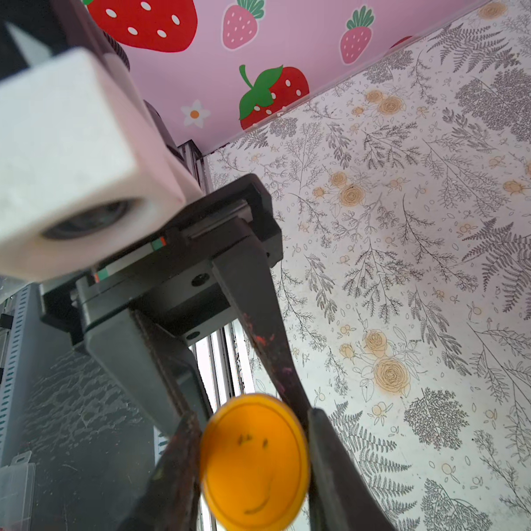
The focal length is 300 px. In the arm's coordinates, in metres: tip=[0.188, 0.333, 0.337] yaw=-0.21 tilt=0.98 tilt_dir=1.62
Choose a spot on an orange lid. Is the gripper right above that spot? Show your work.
Orange lid: at (255, 463)
Spot straight below the gripper: (254, 430)
Error right in the picture ≈ 0.005 m
Error up in the picture ≈ -0.007 m
Picture right, in the arm's axes = (cos(yaw), sin(yaw)) = (cos(-0.21), sin(-0.21)) = (0.978, -0.208)
Picture up, in the arm's axes = (-sin(yaw), cos(yaw)) = (0.208, 0.978)
Move = error right * picture right + error up * picture up = 0.005 * (0.978, -0.208) + (-0.007) * (0.208, 0.978) = (0.003, -0.008) m
Target = tip + move = (0.188, 0.333) + (0.003, -0.008) = (0.191, 0.325) m
Length of the move = sqrt(0.003^2 + (-0.008)^2) = 0.009 m
Lined up (within 0.02 m)? 0.009 < 0.02, so yes
